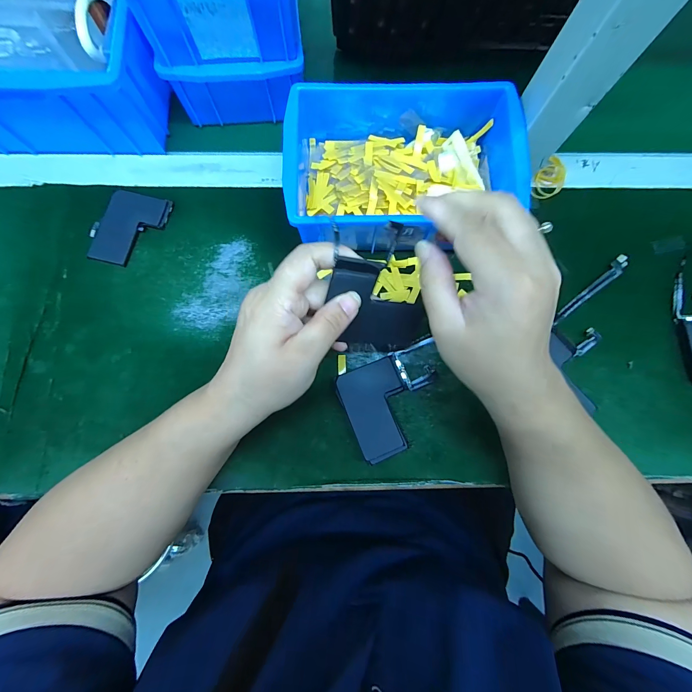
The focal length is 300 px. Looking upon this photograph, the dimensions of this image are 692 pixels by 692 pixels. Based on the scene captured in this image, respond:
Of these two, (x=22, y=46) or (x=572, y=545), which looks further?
(x=22, y=46)

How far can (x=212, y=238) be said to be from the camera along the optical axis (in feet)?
1.015

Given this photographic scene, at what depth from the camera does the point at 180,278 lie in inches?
11.71

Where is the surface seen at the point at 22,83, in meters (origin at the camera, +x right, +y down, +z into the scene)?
(-0.253, -0.206, 0.237)

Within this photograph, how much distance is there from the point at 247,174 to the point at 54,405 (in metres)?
0.286

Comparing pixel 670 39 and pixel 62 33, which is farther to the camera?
pixel 670 39

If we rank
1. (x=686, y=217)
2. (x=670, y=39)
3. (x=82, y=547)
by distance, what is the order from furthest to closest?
(x=670, y=39)
(x=686, y=217)
(x=82, y=547)

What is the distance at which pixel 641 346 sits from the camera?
29.3 cm

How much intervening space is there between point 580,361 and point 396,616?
264 mm

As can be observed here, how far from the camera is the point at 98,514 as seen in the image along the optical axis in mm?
196

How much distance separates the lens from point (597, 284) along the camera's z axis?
0.302 meters

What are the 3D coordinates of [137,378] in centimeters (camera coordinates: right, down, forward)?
(-19.3, 3.0, 28.1)

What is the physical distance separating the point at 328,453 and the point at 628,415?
0.282 metres

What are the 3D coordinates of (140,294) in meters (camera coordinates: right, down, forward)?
(-0.199, -0.050, 0.293)

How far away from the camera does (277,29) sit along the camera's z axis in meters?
0.250

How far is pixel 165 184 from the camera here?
0.314 metres

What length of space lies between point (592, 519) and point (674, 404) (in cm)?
16.9

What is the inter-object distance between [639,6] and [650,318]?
0.244 meters

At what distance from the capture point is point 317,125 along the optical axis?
0.301 metres

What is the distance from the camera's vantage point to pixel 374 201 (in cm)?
28.7

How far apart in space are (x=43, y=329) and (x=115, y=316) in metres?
0.064

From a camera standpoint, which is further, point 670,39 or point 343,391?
point 670,39

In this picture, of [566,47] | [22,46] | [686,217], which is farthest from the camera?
[686,217]
